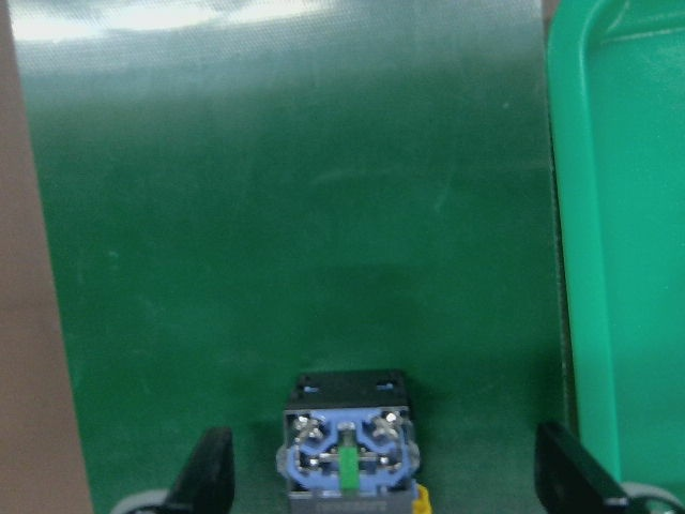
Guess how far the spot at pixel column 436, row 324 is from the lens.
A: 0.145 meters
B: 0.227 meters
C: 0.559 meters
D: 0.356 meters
A
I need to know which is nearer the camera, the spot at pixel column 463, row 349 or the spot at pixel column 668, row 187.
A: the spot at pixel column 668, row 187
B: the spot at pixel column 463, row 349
B
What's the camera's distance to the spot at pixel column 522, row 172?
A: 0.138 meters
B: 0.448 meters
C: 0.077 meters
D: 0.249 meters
A
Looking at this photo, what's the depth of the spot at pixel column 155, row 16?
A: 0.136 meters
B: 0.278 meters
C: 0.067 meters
A
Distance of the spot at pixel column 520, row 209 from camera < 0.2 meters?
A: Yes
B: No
A
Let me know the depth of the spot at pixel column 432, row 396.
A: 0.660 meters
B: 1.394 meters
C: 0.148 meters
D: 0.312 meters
C
